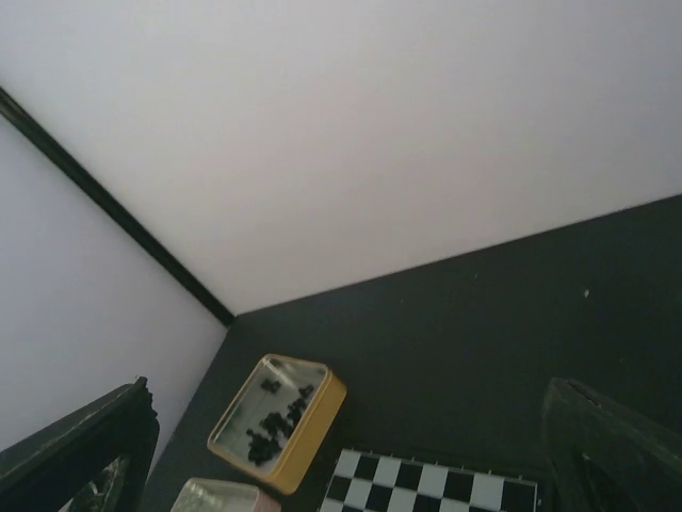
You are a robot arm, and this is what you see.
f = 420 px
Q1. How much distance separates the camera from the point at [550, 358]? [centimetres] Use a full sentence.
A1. Looking through the camera, the point at [550, 358] is about 51.7 centimeters away.

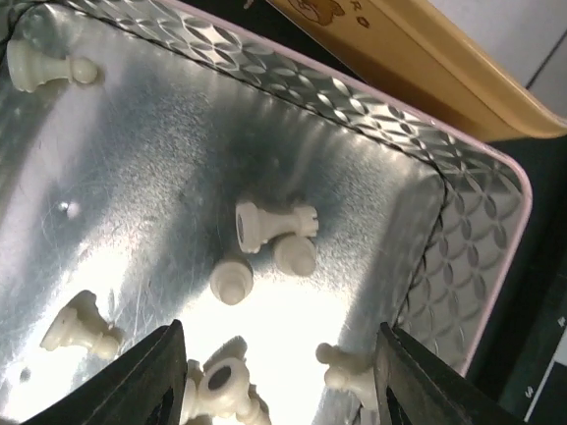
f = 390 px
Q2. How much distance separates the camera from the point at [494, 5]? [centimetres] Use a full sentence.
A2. Looking through the camera, the point at [494, 5] is about 15.7 centimeters away.

